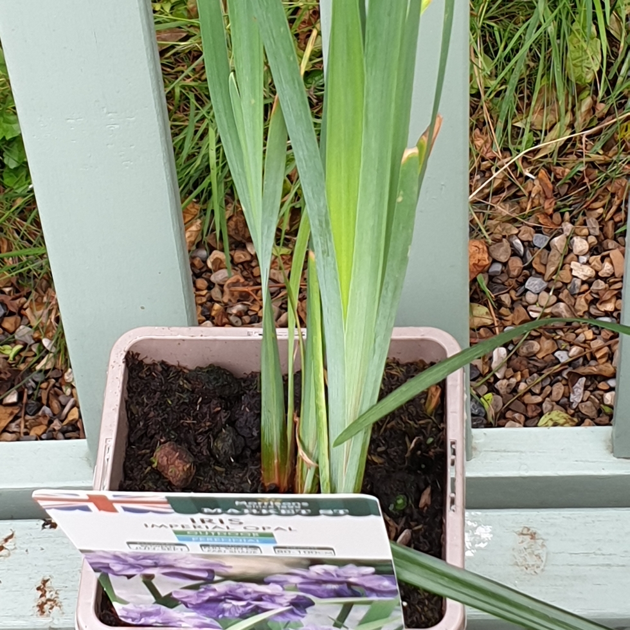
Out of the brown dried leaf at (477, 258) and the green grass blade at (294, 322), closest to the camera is the green grass blade.
